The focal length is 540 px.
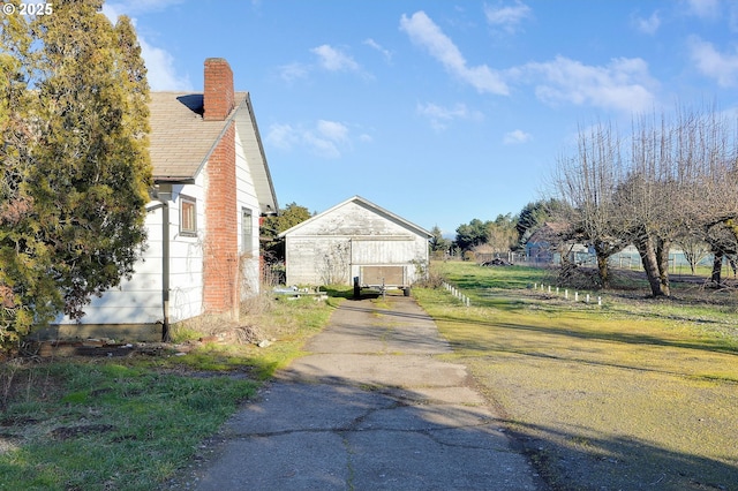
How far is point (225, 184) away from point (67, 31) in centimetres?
580

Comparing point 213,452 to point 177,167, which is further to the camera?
point 177,167

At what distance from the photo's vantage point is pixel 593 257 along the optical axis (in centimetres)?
2642

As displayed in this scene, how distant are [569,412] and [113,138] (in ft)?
22.4

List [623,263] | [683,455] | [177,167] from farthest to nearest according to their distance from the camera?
[623,263]
[177,167]
[683,455]

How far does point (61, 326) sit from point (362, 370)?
580 cm

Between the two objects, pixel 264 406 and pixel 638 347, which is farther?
pixel 638 347

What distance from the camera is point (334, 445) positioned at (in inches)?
199

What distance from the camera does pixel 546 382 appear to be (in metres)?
7.80

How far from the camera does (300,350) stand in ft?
33.5

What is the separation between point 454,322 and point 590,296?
11042mm

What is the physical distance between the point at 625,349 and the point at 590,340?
1.23 metres

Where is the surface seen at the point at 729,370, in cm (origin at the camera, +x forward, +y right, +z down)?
(867, 583, 203)

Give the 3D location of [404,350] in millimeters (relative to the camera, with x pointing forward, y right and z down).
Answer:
(10484, 688, 2065)

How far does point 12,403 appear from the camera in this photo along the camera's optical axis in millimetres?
5953

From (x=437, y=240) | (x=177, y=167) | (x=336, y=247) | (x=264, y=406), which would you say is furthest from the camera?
(x=437, y=240)

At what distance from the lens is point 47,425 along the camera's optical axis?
17.5 ft

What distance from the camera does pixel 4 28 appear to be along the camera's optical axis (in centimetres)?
657

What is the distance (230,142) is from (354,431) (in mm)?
9315

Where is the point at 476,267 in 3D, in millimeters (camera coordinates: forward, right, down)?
(57531, 11579, 2415)

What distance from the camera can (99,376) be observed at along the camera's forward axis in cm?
726

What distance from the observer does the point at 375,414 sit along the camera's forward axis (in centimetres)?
612
